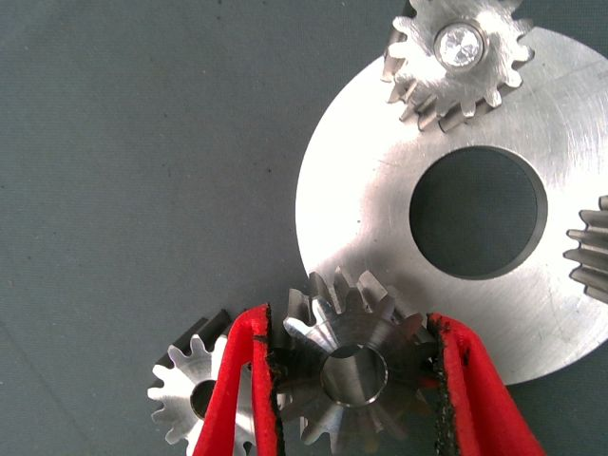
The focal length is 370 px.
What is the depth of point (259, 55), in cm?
14.6
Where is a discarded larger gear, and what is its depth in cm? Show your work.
Location: (353, 385)
Edge pixels: (357, 434), (361, 275)
Apparent size = √((361 - 357)² + (434 - 275)²) = 159 px
Physical size ≈ 3.8 cm
Depth = focal length × physical size / apparent size = 370 × 3.8 / 159 = 8.8 cm
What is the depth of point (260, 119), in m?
0.150
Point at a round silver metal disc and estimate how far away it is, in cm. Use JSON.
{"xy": [535, 318], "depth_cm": 13.9}
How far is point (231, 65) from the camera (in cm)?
14.7
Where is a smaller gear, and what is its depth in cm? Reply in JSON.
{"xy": [184, 394], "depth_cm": 13.0}
